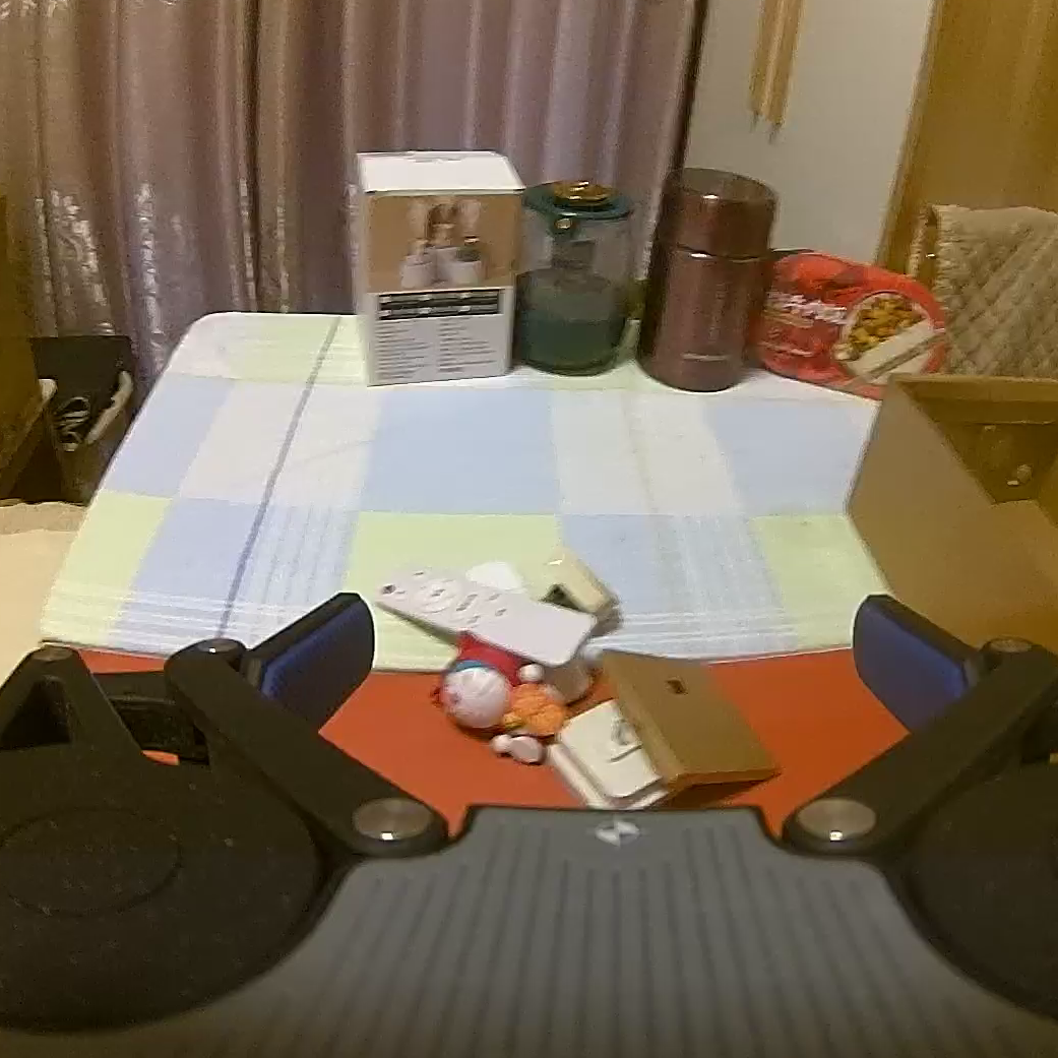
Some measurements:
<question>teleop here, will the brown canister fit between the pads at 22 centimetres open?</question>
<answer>Yes</answer>
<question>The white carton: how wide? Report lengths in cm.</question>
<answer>14.0 centimetres</answer>
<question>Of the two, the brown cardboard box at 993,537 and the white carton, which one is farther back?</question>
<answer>The white carton</answer>
